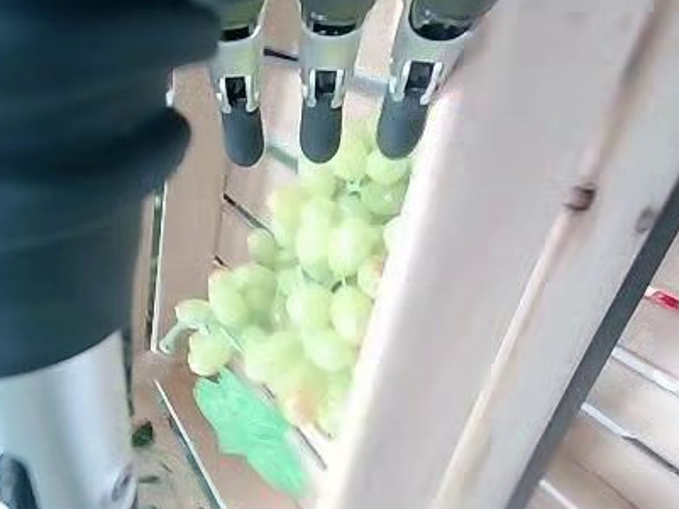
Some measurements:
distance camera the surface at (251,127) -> The depth is 16.9 centimeters.
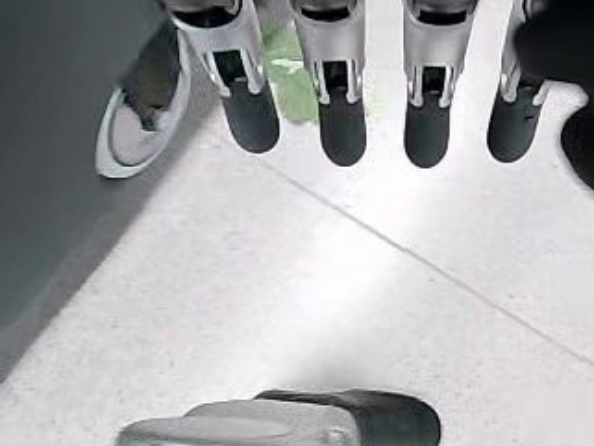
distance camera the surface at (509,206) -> The depth is 66.3 centimeters.
